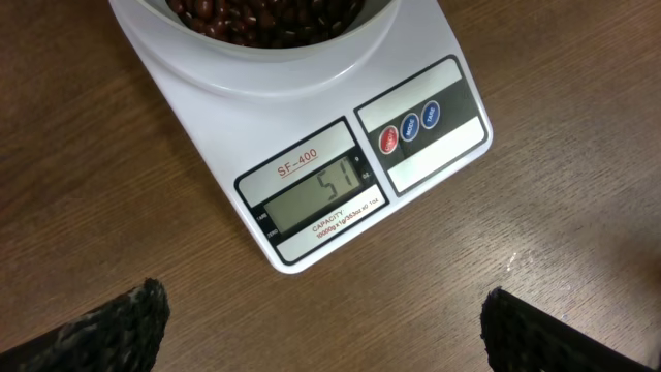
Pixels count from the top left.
Prompt: fingers to the display at pixel (334, 182) how far
Report lengths in millimetres.
Response: 94

Prompt: If I'm looking through this camera, how far away is the scale at pixel (332, 132)? Report lengths in millimetres.
Response: 177

Prompt: Please report the left/right offset of the scale at pixel (332, 132) from the gripper. Report lengths in millimetres.
Response: 1 to the right

Prompt: From the camera's perspective on the wrist, up or down to point at the scale at pixel (332, 132)?
Response: up

